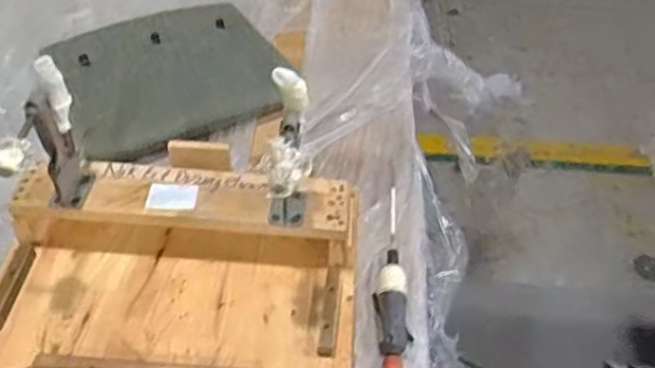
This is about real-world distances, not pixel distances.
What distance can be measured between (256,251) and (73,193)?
0.29m

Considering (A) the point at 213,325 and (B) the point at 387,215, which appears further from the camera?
(B) the point at 387,215

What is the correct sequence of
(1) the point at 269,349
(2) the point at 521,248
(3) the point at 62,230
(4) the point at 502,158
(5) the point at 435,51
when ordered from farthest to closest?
(4) the point at 502,158
(2) the point at 521,248
(5) the point at 435,51
(3) the point at 62,230
(1) the point at 269,349

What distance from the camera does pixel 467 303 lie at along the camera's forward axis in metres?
1.90

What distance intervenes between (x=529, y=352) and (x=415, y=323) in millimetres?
1087

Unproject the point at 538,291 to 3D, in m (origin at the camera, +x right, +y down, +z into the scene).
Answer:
(0.637, 0.325, 1.867)

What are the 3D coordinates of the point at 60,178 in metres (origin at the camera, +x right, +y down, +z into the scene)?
(-0.382, -0.008, 0.866)

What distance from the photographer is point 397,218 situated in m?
1.03

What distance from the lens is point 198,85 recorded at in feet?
3.90

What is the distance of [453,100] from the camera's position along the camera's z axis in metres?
1.41

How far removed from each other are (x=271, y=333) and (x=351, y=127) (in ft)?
1.57

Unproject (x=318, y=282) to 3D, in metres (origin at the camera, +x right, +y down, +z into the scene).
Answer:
(-0.014, 0.148, 0.925)

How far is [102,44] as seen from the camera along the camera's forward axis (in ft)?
4.13

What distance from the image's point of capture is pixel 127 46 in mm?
1243

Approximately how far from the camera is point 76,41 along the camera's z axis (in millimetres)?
1276

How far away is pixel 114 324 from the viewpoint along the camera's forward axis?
849 mm

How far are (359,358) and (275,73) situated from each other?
16.06 inches

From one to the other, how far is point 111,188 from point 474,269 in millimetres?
1296

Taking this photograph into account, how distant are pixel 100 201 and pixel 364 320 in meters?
0.43

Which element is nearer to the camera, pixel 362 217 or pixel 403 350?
pixel 403 350

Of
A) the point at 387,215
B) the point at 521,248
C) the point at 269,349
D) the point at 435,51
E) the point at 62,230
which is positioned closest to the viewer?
the point at 269,349

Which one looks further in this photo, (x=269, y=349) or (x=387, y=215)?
(x=387, y=215)

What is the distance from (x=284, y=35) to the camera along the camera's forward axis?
1417 millimetres
